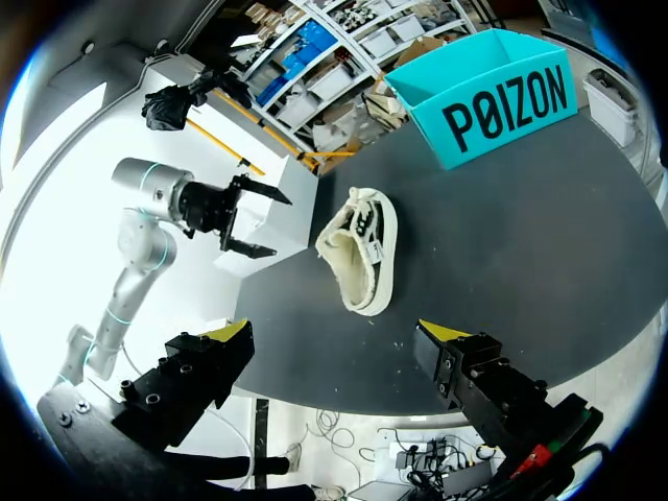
Q1. Between the teal box at <478, 93> and the shoe at <356, 223>, how far is it, in inches? Leave out the unit.
A1. 12.4

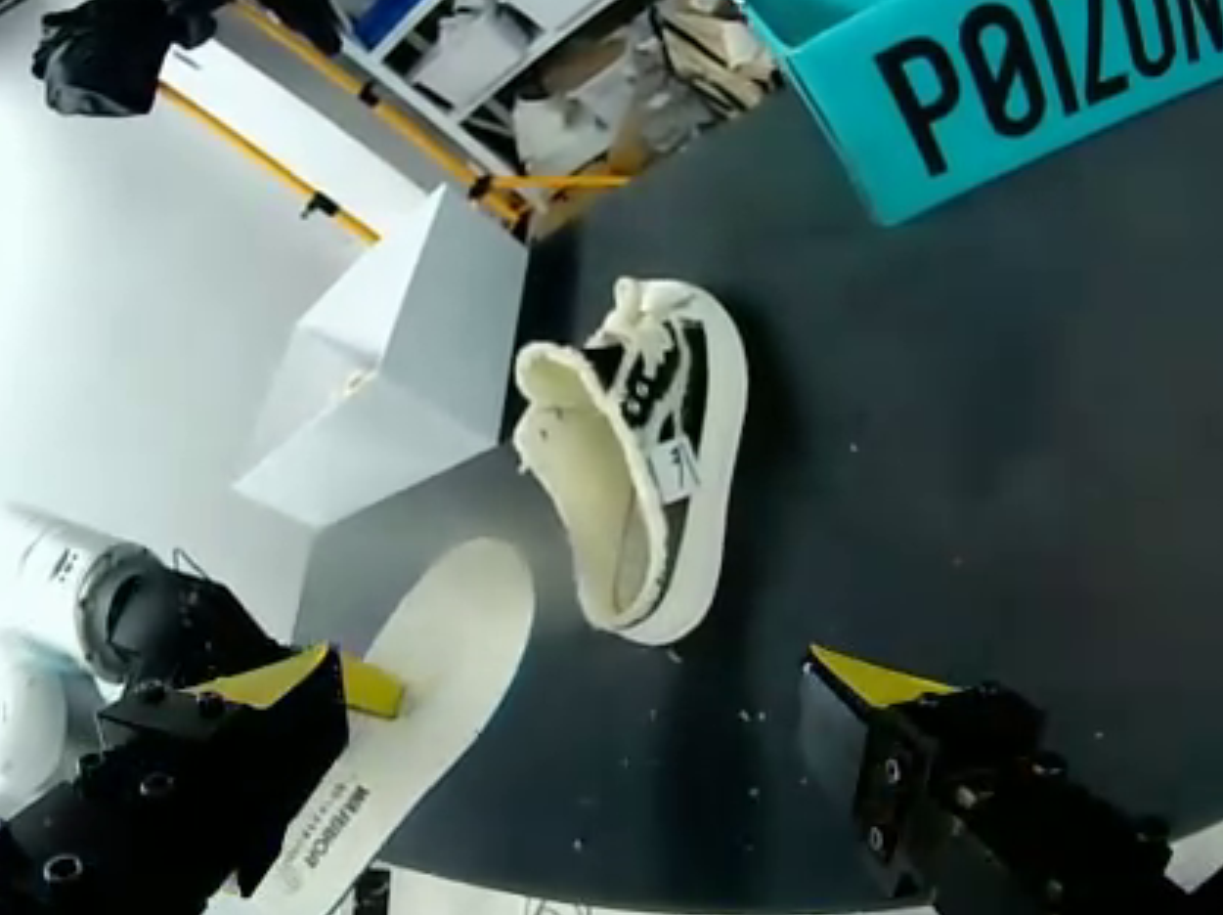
Q2. Between the teal box at <945, 42> and the sneaker at <626, 435>, how far is it, in inches? Leave out the unit.
A2. 12.2

